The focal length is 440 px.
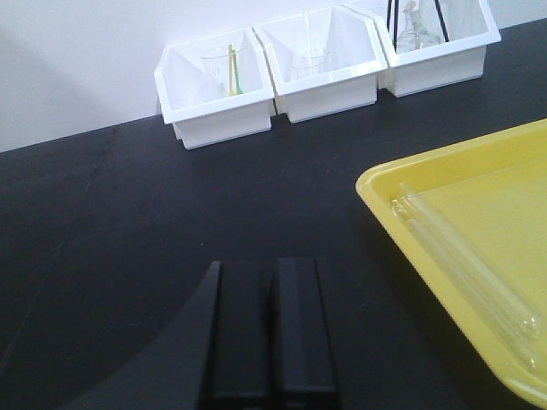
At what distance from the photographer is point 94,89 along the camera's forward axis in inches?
30.52

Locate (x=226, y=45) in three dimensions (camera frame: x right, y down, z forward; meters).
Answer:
(-0.080, -0.276, 0.751)

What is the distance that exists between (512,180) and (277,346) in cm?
40.2

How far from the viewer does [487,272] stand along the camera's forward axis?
1.085 feet

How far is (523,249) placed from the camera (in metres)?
0.345

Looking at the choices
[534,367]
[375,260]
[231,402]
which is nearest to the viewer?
[231,402]

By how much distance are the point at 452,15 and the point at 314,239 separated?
48.5cm

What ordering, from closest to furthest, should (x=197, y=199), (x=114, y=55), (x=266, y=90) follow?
(x=197, y=199) → (x=266, y=90) → (x=114, y=55)

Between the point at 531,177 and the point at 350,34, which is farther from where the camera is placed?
the point at 350,34

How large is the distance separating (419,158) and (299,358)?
0.370m

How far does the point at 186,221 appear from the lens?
476mm

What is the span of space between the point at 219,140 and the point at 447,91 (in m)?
0.331

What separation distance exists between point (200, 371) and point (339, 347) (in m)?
0.026

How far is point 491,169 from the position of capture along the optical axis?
42.6cm

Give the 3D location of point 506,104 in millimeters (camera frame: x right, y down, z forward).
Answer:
(292, -127, 557)

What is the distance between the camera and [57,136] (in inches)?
31.81

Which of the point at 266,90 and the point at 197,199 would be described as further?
the point at 266,90

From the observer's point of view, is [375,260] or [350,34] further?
[350,34]

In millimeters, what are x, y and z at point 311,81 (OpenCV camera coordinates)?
(53, -167, 593)

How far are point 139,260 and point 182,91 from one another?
1.134 ft

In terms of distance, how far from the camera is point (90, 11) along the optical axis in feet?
2.332

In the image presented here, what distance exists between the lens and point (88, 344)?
354mm

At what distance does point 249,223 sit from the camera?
1.476 feet
